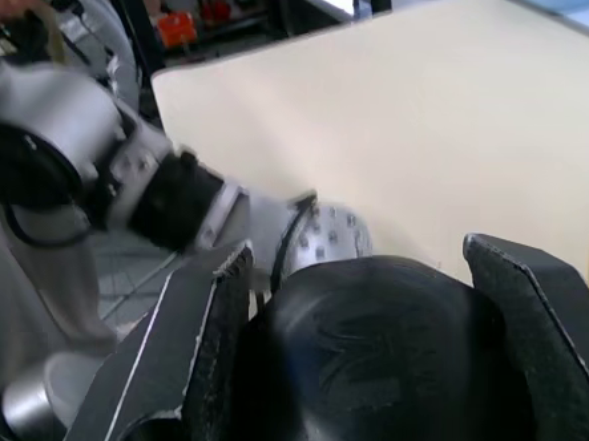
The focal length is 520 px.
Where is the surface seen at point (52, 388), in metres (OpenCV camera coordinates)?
(-0.197, 0.136, 0.420)

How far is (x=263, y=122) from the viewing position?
588 mm

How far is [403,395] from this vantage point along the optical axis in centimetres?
6.8

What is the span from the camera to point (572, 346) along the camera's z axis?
6.2 cm

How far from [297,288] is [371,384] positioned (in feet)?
0.06

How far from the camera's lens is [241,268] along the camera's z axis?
0.09 m

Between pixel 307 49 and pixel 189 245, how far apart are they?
501mm

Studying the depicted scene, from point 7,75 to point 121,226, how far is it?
0.336 feet

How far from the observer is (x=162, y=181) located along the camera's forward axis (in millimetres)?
300

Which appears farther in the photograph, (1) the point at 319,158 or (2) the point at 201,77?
(2) the point at 201,77

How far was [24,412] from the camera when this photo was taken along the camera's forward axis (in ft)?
1.35

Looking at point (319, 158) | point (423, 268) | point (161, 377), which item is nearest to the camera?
point (161, 377)

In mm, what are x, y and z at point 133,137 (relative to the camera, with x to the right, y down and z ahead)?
(-94, -48, 302)

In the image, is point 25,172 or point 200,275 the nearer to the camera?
point 200,275

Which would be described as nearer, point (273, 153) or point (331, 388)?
point (331, 388)

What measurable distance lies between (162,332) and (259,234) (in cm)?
24.5

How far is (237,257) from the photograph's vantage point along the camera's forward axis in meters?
0.09

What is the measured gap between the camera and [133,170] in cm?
29.4

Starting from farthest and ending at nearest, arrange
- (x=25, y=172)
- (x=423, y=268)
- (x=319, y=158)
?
(x=319, y=158) > (x=25, y=172) > (x=423, y=268)

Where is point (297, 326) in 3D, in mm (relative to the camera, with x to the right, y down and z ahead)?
(0, 15, 76)

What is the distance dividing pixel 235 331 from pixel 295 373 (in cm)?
1.6

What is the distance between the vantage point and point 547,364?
6.7 cm
